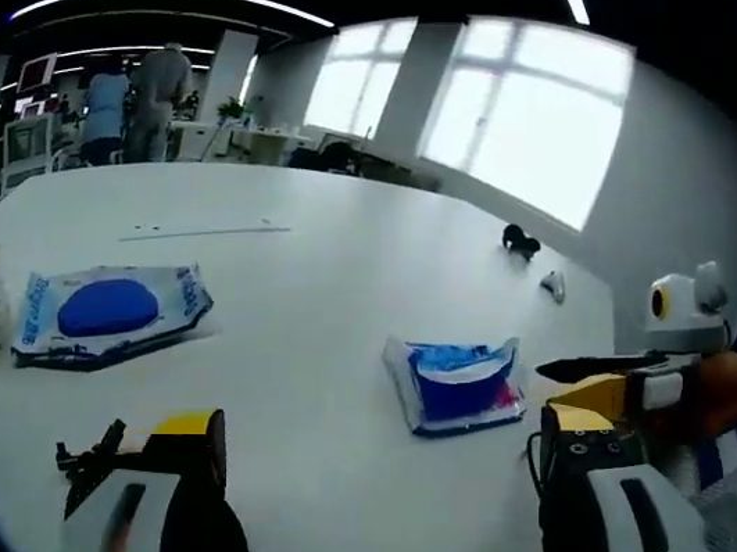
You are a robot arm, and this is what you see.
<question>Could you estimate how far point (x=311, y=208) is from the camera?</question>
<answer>Approximately 647 mm.</answer>
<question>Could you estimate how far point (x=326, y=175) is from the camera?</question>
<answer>Approximately 1088 mm.</answer>
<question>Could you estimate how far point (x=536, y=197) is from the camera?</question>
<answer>Approximately 2019 mm.</answer>
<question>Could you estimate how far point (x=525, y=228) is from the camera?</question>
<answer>Approximately 2104 mm.</answer>
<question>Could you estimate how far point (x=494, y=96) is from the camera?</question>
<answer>Approximately 2107 mm.</answer>
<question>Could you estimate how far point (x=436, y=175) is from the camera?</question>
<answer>Approximately 2652 mm.</answer>
